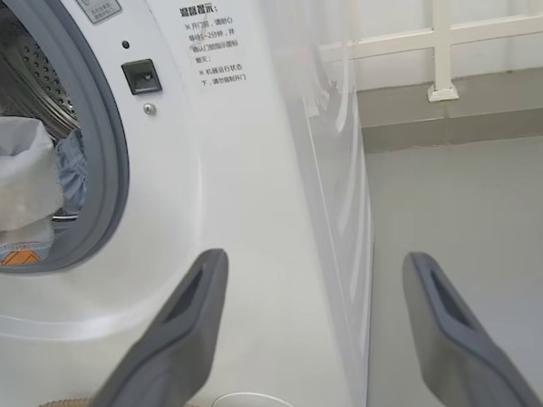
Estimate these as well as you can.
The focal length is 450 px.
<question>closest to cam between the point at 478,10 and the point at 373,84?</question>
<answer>The point at 478,10.</answer>
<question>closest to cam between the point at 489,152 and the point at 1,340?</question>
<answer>The point at 1,340.</answer>
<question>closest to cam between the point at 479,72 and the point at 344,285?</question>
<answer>The point at 344,285.</answer>
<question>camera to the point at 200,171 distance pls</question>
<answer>About 31.3 centimetres.</answer>
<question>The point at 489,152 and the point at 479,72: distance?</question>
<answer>About 24.1 centimetres.</answer>
